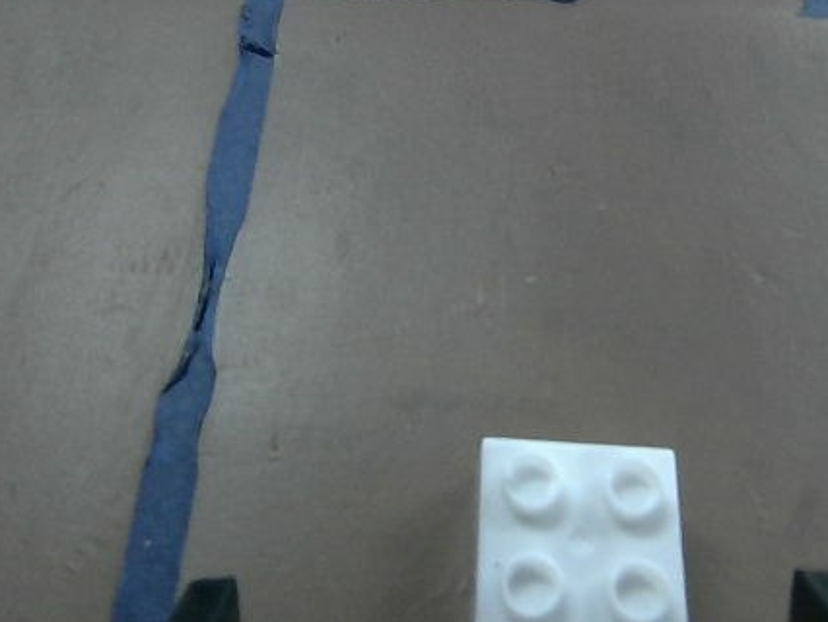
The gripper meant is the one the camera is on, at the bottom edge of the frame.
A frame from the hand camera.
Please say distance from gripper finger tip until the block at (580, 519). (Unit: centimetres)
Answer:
2.8 centimetres
